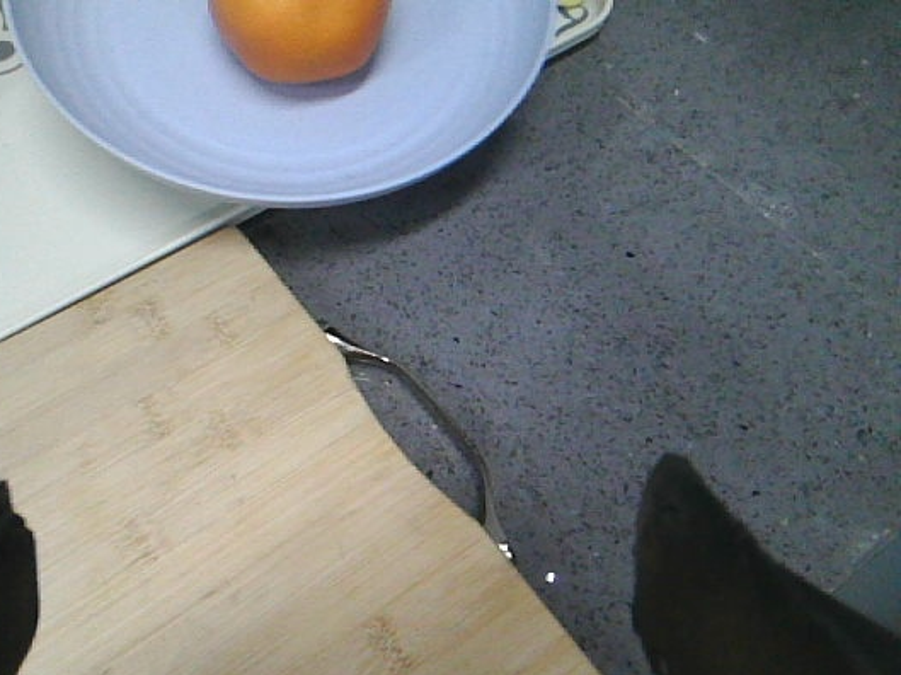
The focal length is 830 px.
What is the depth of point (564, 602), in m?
0.28
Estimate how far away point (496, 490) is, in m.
0.30
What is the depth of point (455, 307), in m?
0.34
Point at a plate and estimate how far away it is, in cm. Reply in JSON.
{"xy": [142, 72], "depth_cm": 39.1}
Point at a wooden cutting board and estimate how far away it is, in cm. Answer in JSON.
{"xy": [271, 604], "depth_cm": 26.6}
